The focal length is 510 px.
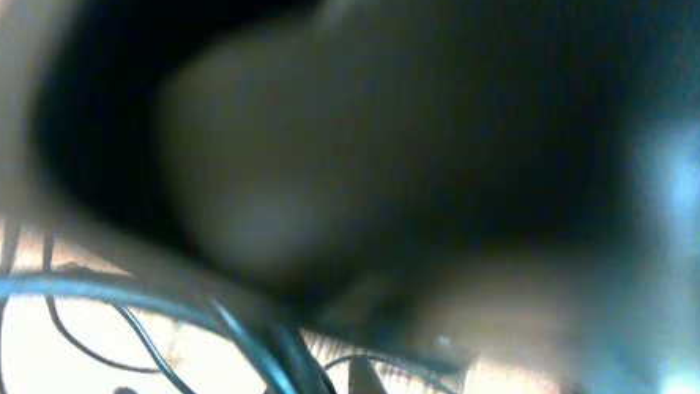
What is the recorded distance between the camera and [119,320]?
0.39 metres

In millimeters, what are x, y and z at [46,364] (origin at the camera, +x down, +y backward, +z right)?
(124, -365, -224)

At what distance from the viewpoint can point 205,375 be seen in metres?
0.38

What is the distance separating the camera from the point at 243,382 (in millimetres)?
380

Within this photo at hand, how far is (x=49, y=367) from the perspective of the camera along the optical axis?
36.5 cm

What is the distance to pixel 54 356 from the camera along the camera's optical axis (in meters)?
0.37

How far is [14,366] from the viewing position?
0.36 metres

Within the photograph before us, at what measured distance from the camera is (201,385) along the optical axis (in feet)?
1.22

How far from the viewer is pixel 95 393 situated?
0.36 metres

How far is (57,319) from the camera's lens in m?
0.38
